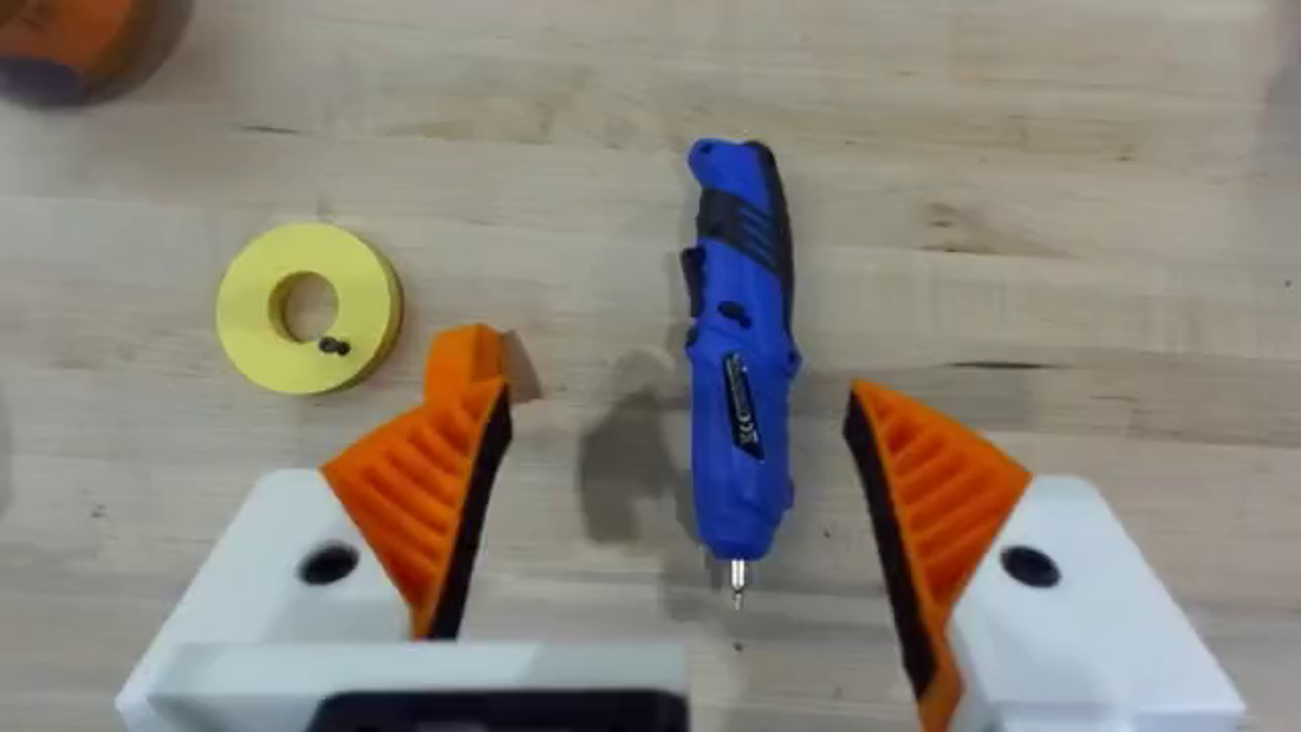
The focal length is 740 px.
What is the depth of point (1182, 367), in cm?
38.9
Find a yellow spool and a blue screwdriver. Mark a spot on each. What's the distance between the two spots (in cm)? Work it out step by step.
Yellow spool: pixel (287, 364), depth ≈ 37.7 cm
Blue screwdriver: pixel (738, 263), depth ≈ 35.8 cm
Difference across the image ≈ 23.2 cm
Depth difference = 37.7 - 35.8 = 1.9 cm
Distance = √(difference across the image² + depth difference²) = √(23.2² + 1.9²) = 23.3 cm
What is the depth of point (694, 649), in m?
0.38
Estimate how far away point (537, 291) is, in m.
0.40
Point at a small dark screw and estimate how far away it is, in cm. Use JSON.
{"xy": [332, 346], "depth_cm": 36.8}
